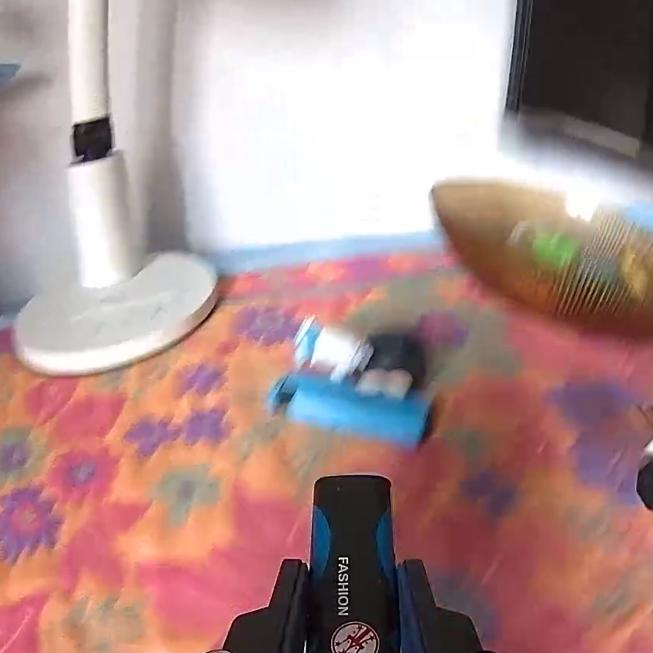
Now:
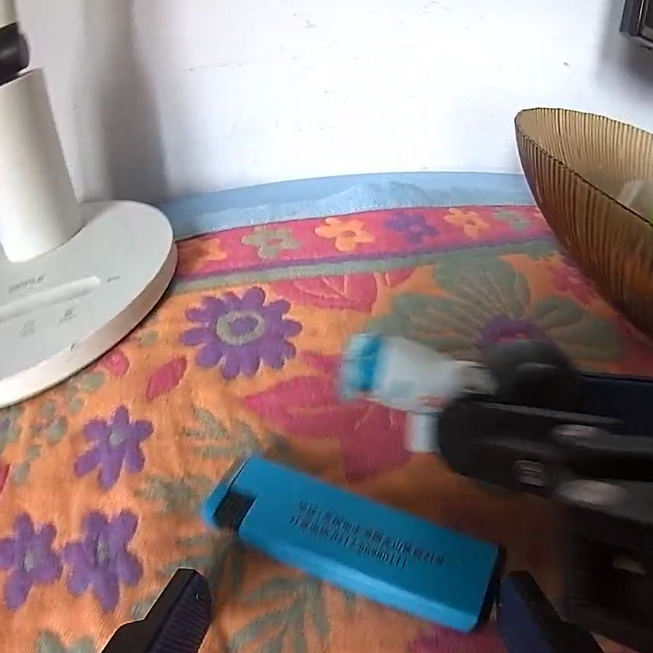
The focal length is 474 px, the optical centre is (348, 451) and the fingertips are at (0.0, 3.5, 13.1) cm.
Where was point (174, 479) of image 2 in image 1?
[247, 387]
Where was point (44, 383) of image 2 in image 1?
[142, 351]
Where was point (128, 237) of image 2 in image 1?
[186, 272]
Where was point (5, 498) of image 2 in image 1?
[129, 408]
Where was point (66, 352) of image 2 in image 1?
[158, 333]
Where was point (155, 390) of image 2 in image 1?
[224, 350]
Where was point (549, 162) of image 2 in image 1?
[457, 219]
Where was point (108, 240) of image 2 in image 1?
[170, 274]
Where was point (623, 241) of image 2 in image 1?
[512, 264]
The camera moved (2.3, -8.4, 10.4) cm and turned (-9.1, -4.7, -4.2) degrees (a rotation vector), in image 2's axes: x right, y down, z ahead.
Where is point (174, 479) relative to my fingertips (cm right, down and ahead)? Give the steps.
In image 1: (247, 387)
Lens distortion: small
With the camera's turn undone = (247, 387) rotated by (9.1, 4.7, 4.2) degrees = (292, 303)
Parallax in y = 303 - 479 = -176 px
Pixels from centre = 303 - 451 = -148 px
Depth = (focal length · move down - pixels from centre · move ahead) / parallax = (474 · (-8.4) - (-148) · 10.4) / (-176) = (-3981.6 - (-1539.2)) / (-176) = -2442.4 / (-176) = 13.9 cm
Right of the camera ≈ -5.4 cm
Down from the camera ≈ 0.8 cm
Offset = (right, down, depth) - fingertips = (-5.4, 0.8, 13.9) - (0.0, 3.5, 13.1) = (-5.4, -2.7, 0.8) cm
Between the fingers? no
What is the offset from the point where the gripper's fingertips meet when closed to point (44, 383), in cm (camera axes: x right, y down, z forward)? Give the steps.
In image 1: (142, 351)
Lens distortion: too large to triangulate
Depth ≈ 15.5 cm
Right of the camera ≈ -11.8 cm
Down from the camera ≈ -2.6 cm
Offset = (right, down, depth) - fingertips = (-11.8, -2.6, 15.5) - (0.0, 3.5, 13.1) = (-11.8, -6.1, 2.4) cm
Between the fingers? no
